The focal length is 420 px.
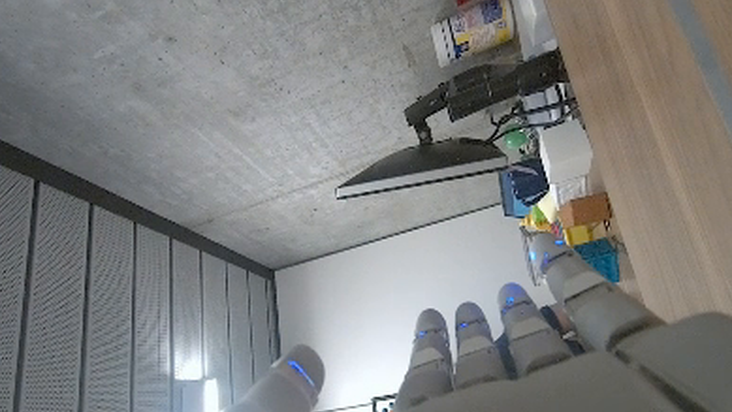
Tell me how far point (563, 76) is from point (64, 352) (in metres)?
1.58

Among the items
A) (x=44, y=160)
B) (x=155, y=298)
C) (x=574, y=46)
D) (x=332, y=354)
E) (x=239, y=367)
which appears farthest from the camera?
(x=332, y=354)

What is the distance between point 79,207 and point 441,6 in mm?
1397

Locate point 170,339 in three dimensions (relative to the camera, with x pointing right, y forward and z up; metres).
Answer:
(-0.849, 1.746, -0.538)

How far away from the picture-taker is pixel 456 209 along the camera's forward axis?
235.5 cm

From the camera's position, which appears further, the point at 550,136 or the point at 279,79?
the point at 279,79

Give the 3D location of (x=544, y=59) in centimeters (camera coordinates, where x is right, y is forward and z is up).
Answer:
(26.6, 66.0, 19.4)

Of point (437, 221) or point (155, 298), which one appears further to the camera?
point (437, 221)

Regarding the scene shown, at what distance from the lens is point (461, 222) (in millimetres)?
2408

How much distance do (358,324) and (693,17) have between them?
2.24 meters

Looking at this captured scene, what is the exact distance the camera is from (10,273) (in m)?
1.27

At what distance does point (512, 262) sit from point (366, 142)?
109.2 centimetres

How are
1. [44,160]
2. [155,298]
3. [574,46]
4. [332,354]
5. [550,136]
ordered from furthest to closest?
[332,354], [155,298], [44,160], [550,136], [574,46]

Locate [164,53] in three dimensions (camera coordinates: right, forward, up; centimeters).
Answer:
(-54.9, 121.1, 37.0)

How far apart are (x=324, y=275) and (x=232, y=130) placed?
123.5cm

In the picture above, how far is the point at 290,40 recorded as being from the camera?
1.24m

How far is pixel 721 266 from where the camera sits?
28.7 centimetres

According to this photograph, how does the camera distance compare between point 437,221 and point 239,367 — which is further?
point 437,221

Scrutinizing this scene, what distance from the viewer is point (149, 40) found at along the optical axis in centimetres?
117.0

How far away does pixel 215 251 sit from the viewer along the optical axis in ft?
7.18

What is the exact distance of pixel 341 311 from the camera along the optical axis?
7.986 ft

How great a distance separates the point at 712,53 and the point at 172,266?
198.5 cm

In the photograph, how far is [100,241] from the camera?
5.207ft
